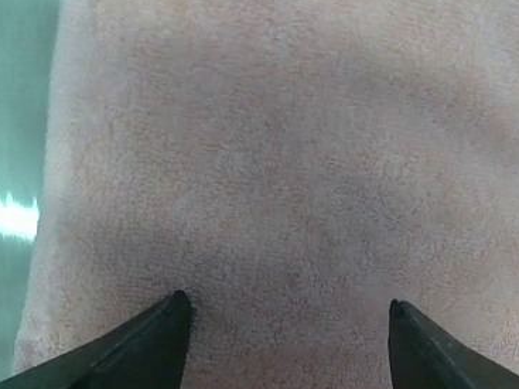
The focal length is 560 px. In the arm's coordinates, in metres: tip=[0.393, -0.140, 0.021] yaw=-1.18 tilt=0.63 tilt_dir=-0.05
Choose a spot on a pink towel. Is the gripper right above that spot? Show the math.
Pink towel: pixel (328, 111)
Spot straight below the gripper: (280, 304)
Error right in the image ≈ 0.014 m
Error up in the image ≈ 0.052 m
Image right, in the arm's axes = (cos(yaw), sin(yaw)) = (cos(-1.18), sin(-1.18)) = (0.381, -0.925)
Image up, in the arm's axes = (-sin(yaw), cos(yaw)) = (0.925, 0.381)
Move = error right × image right + error up × image up = 0.014 × (0.381, -0.925) + 0.052 × (0.925, 0.381) = (0.053, 0.007) m
Goal = tip + move = (0.393, -0.140) + (0.053, 0.007) = (0.446, -0.133) m
Length of the move = √(0.053² + 0.007²) = 0.053 m
Lined up (within 0.02 m)? 0.053 ≥ 0.02, so no
